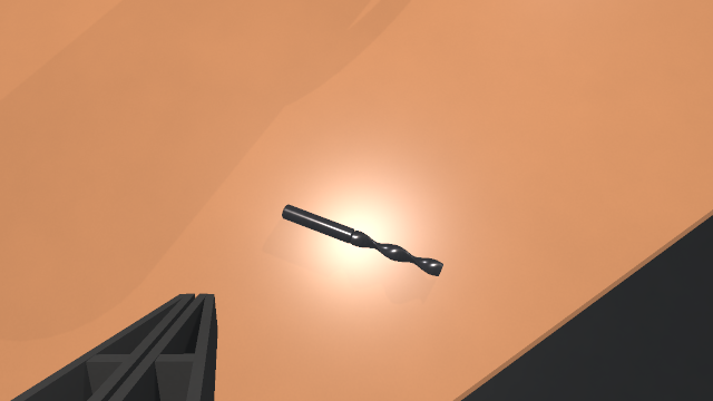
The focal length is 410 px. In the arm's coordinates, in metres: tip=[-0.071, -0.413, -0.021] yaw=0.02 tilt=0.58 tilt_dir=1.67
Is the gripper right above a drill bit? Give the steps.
Drill bit: at (358, 238)
Going straight down, the gripper lands at: (263, 317)
Error right in the image ≈ 0.036 m
Error up in the image ≈ 0.028 m
Image right, in the arm's axes = (cos(yaw), sin(yaw)) = (cos(0.02), sin(0.02)) = (1.000, 0.020)
Image up, in the arm's axes = (-sin(yaw), cos(yaw)) = (-0.020, 1.000)
Move = error right × image right + error up × image up = 0.036 × (1.000, 0.020) + 0.028 × (-0.020, 1.000) = (0.035, 0.029) m
New position = tip + move = (-0.071, -0.413) + (0.035, 0.029) = (-0.036, -0.384) m
Length of the move = √(0.035² + 0.029²) = 0.045 m
Lined up (within 0.02 m)? 0.045 ≥ 0.02, so no
